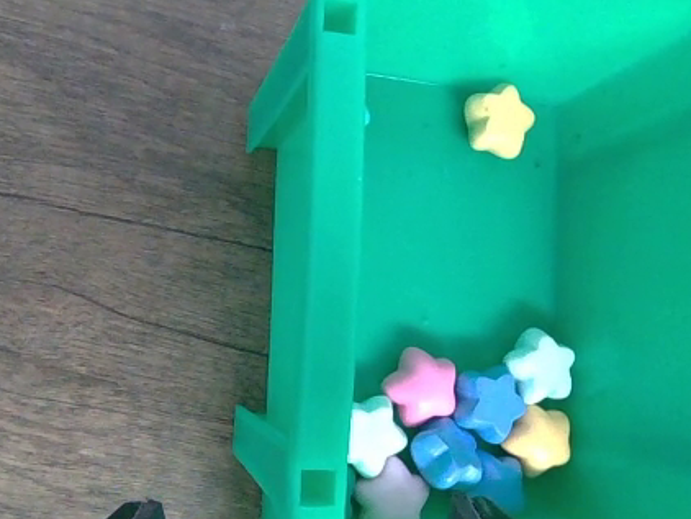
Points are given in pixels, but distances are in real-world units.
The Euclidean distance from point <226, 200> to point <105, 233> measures 3.7 centimetres.
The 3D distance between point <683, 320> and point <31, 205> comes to 18.1 centimetres.
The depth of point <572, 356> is 20.7 centimetres.
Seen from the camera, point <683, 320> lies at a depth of 17.4 centimetres.
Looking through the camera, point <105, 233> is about 18.2 centimetres away.
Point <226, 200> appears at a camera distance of 19.5 centimetres.
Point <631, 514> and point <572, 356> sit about 5.0 centimetres from each other.
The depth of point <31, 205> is 17.6 centimetres.
